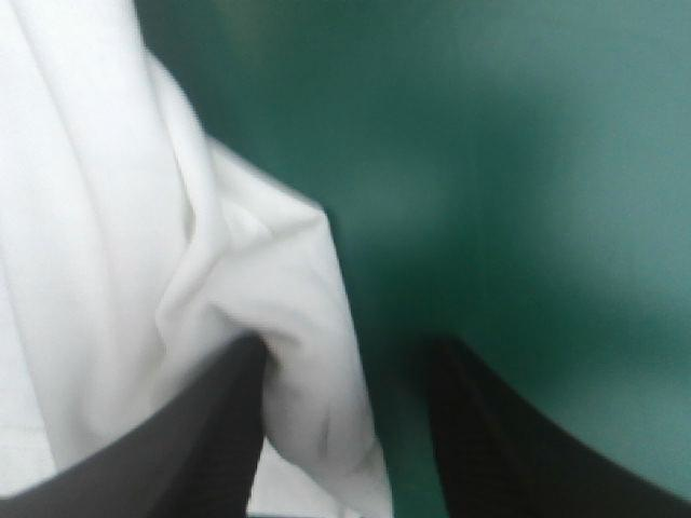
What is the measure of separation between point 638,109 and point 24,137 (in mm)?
127

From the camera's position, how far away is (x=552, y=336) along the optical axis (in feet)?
0.387

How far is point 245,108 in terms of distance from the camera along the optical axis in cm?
12.4

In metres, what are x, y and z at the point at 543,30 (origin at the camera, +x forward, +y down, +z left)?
(0.109, -0.041, -0.040)

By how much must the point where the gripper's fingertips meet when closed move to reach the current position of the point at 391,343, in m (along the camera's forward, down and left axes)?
(0.005, -0.006, -0.010)

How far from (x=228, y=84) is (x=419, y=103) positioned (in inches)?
1.74

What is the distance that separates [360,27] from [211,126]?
0.135 ft

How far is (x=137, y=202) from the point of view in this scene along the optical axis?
114 millimetres

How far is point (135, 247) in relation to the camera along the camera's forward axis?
117 mm

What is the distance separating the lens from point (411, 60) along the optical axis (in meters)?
0.116

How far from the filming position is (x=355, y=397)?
0.394 feet

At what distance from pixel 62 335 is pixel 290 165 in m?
0.065

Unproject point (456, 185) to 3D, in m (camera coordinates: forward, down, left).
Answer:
(0.117, -0.011, -0.024)

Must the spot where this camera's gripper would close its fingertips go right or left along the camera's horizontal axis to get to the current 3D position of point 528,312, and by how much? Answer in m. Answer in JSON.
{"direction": "right", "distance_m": 0.039}

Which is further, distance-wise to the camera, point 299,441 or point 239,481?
point 299,441

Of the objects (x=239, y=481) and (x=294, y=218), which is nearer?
(x=239, y=481)

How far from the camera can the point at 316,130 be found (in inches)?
4.80

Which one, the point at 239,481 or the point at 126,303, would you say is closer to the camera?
the point at 239,481

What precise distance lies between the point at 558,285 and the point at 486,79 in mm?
47

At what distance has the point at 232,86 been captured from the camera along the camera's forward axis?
0.405ft

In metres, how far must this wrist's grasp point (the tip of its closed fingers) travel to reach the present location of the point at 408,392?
0.016

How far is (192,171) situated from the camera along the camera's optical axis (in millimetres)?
113

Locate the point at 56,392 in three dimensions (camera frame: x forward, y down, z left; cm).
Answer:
(12.5, 3.7, 6.7)

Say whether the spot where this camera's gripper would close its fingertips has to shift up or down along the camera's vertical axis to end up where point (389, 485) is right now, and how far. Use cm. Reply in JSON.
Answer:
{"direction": "down", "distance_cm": 3.0}
